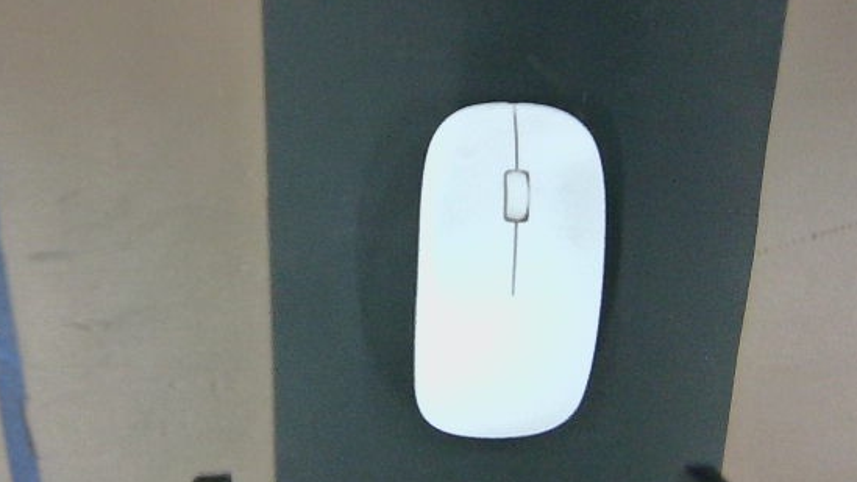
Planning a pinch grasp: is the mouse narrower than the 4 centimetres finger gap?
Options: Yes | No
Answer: No
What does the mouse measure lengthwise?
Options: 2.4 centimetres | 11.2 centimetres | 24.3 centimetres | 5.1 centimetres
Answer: 11.2 centimetres
